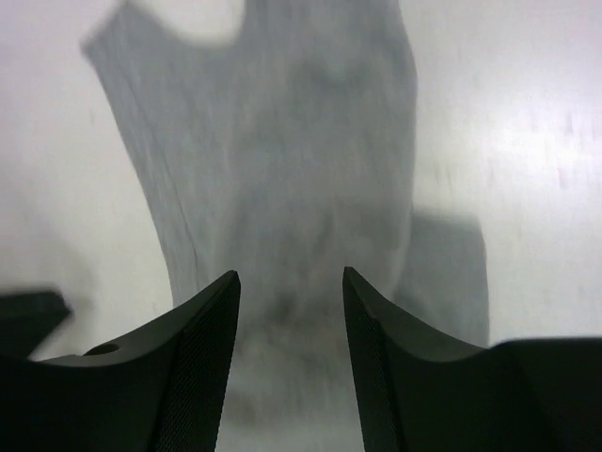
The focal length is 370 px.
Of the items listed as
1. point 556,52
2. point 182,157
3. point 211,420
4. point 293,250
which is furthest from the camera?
point 182,157

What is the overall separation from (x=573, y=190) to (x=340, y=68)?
12.3 centimetres

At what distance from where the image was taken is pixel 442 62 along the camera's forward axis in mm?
174

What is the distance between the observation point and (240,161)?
21.5cm

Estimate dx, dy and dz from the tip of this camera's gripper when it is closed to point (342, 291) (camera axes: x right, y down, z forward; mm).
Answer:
(26, 14, 49)

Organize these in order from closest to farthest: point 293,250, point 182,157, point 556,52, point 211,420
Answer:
point 211,420, point 556,52, point 293,250, point 182,157

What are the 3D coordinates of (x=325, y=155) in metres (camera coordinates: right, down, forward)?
(0.012, -0.039, 0.197)

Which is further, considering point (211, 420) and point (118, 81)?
point (118, 81)

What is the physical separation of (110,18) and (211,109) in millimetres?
104

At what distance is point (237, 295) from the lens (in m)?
0.144

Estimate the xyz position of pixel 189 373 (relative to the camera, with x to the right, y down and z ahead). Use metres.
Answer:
(-0.026, 0.033, 0.084)

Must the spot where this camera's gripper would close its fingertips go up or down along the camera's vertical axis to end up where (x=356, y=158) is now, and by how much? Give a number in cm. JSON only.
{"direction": "up", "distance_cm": 5.6}

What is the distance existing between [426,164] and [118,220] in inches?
7.95

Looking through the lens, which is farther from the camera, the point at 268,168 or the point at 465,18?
the point at 268,168

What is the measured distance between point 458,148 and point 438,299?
7.3 cm

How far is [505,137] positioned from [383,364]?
5.46 inches

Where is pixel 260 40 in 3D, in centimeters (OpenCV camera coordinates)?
(-2.4, -10.6, 20.7)

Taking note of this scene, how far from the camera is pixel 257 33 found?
20.7 centimetres

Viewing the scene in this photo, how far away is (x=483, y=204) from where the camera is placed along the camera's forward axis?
172 millimetres

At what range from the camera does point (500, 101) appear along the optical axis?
166 millimetres

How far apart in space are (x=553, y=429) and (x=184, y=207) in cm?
22.4

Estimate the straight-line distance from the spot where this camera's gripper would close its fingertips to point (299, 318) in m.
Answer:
0.066

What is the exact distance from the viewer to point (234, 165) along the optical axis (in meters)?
0.217

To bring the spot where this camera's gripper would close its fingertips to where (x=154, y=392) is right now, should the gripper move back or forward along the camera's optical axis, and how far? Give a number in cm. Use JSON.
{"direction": "back", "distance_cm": 8.3}

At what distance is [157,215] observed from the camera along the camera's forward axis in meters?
0.239

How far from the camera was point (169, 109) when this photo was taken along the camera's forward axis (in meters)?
0.231

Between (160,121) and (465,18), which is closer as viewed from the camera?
(465,18)
